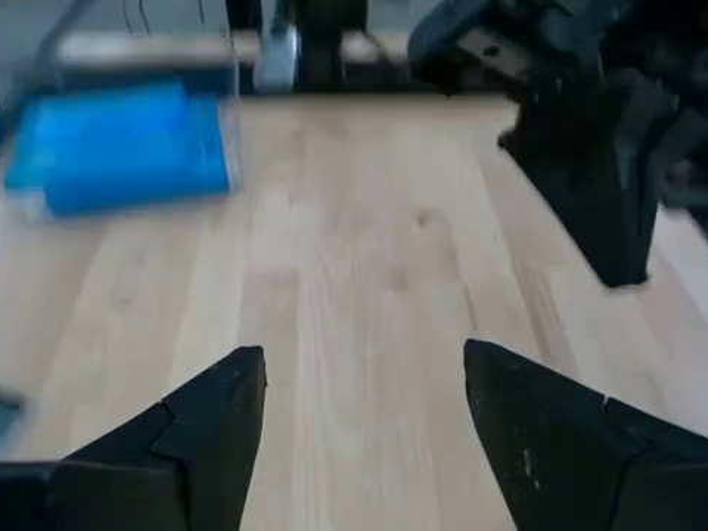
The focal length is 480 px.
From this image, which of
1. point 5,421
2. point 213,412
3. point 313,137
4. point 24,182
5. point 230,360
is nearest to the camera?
point 213,412

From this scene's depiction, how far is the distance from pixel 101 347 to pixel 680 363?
44.7 cm

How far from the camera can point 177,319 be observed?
38.2cm

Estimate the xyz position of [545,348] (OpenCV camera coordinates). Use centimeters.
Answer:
(14.7, 6.5, 38.1)

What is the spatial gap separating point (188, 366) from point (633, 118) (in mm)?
314

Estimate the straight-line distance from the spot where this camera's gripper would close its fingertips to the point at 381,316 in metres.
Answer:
0.286

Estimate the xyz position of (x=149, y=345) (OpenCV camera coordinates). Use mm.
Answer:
(-161, 63, 364)

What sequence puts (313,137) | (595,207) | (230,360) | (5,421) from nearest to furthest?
(230,360)
(595,207)
(5,421)
(313,137)

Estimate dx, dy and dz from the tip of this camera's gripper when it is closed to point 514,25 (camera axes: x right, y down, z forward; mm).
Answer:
(56, -108, 70)

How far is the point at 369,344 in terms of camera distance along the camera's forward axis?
1.230 ft

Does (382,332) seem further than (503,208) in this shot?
No

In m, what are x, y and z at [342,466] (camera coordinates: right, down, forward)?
(-0.008, 0.132, 0.311)

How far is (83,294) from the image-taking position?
1.289ft

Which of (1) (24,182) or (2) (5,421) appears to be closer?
(2) (5,421)

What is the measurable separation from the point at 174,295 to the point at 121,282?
2.04 inches

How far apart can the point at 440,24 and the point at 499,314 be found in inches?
10.62

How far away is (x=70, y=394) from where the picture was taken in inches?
13.12

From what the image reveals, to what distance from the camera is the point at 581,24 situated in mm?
180

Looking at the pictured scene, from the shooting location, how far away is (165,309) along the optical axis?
0.388 metres

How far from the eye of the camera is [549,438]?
75 millimetres

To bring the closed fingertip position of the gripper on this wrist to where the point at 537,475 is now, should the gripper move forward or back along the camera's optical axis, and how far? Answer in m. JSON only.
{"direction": "back", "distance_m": 0.031}

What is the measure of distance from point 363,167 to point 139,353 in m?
0.299

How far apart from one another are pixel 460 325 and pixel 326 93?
0.373 metres

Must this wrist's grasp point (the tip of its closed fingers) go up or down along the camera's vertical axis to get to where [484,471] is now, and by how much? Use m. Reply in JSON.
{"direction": "down", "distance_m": 0.113}

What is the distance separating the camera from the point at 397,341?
378 millimetres

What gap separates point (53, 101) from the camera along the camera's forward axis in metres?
0.515

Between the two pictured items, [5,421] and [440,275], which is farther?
[440,275]
